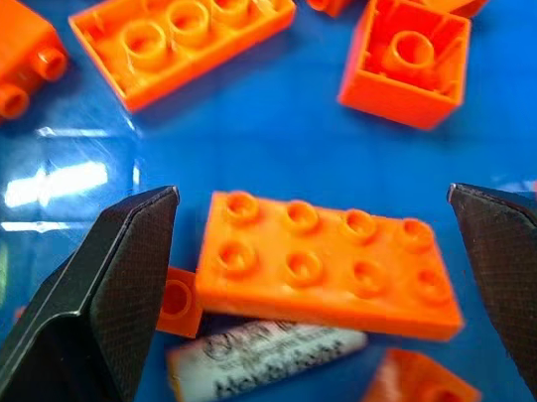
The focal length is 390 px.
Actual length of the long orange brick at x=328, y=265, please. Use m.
0.059

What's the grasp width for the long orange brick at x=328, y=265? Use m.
0.028

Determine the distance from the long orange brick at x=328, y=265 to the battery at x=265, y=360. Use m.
0.027

